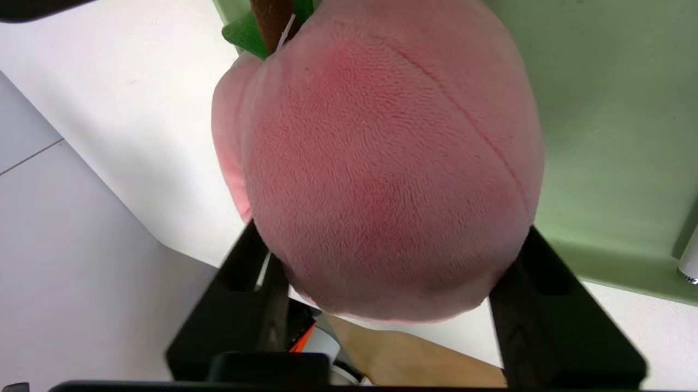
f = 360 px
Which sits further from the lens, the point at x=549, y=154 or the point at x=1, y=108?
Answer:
point at x=1, y=108
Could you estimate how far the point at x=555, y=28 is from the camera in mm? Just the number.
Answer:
105
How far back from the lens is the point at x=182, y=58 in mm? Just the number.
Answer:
214
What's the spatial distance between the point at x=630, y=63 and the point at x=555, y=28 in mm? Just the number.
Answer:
23
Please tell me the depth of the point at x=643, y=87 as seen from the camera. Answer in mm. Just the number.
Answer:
103
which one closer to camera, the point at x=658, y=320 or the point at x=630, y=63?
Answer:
point at x=630, y=63
